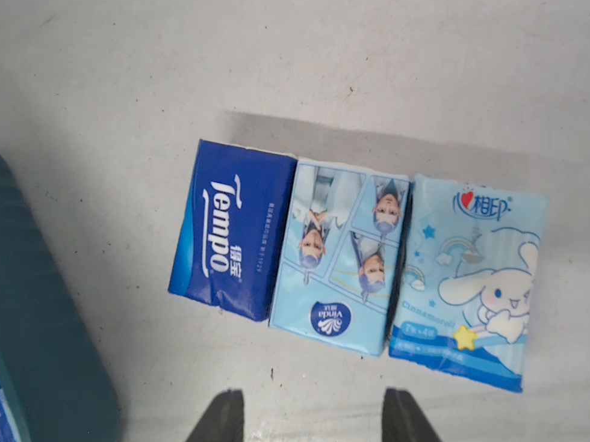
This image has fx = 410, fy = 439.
The real-world width of the light-blue packet @ (478, 230) is close to 48 mm.
The light-blue packet @ (478, 230) appears at a camera distance of 159 mm.
